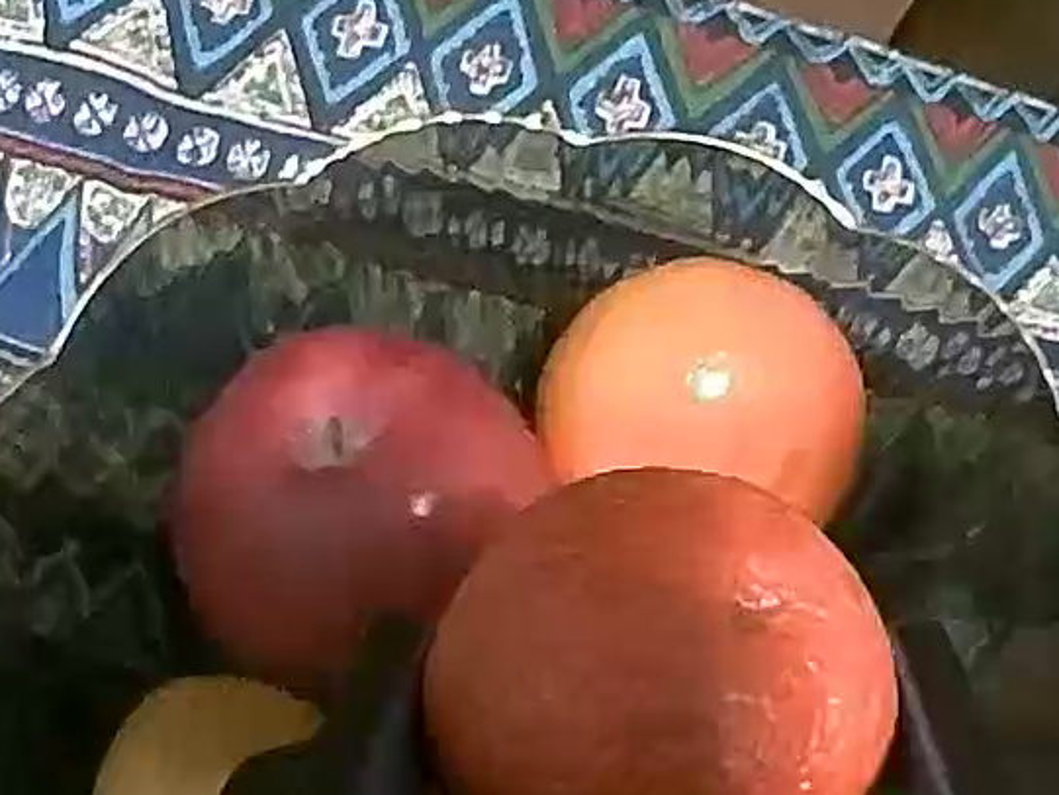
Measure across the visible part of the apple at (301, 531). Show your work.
True span ≈ 6.7 cm
Edges: (209, 638), (457, 352)
Span in pixels = √((457 − 209)² + (638 − 352)²) = 379 px
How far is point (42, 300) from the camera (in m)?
0.252
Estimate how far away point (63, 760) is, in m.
0.191
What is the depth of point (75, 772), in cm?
19.2
